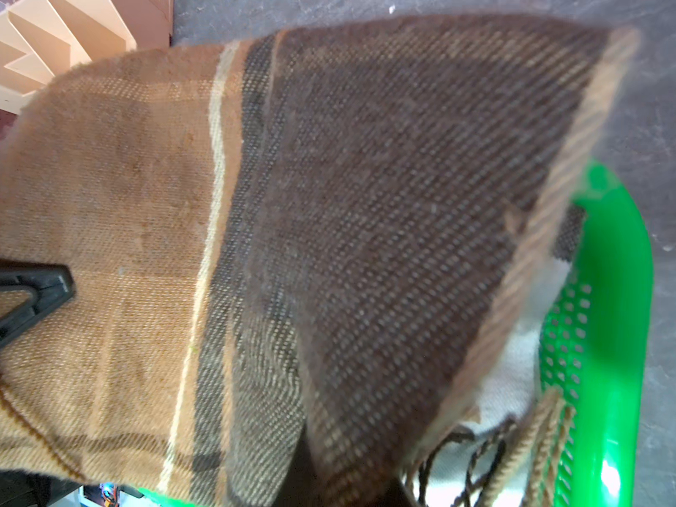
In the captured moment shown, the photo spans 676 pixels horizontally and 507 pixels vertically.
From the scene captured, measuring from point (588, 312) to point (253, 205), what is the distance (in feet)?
0.545

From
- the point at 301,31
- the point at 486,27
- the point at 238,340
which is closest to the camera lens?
the point at 486,27

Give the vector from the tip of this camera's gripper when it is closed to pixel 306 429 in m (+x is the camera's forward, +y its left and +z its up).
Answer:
(-0.023, 0.009, 0.008)

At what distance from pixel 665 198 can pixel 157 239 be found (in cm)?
33.1

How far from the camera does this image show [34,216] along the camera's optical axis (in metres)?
0.139

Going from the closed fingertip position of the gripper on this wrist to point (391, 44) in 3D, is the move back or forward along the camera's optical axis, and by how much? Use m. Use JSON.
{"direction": "back", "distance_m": 0.020}

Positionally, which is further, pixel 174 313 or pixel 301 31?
pixel 174 313

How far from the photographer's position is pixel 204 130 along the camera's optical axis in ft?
0.456

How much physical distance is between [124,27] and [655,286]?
1.850ft

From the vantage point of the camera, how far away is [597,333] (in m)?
0.135

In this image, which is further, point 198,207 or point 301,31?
point 198,207

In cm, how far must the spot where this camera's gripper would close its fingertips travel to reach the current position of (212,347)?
7.9

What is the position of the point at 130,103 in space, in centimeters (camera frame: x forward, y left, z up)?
(14.7, 10.8, 7.3)

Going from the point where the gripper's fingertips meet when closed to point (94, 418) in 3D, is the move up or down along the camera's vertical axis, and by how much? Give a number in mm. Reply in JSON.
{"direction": "down", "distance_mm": 31}

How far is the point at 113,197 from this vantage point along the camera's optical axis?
0.144m

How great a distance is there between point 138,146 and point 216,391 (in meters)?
0.121

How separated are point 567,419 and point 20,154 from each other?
294mm

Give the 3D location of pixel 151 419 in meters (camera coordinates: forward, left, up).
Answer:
(0.153, 0.100, -0.083)

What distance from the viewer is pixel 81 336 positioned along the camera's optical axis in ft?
0.487

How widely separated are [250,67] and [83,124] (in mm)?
90

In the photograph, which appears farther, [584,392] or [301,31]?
[584,392]

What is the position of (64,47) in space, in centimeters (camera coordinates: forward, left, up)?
(40.2, 38.9, 27.2)

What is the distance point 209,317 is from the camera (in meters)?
0.143

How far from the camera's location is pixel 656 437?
0.197 metres

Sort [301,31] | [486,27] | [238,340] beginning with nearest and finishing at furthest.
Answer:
[486,27], [301,31], [238,340]

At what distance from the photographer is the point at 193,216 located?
0.145 metres

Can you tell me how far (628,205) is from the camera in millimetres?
131
